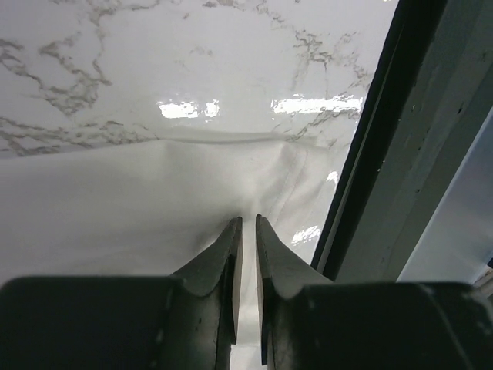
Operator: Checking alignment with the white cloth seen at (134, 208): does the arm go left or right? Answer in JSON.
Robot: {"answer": "left"}
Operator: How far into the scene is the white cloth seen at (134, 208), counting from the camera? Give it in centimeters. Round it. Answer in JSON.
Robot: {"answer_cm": 12}
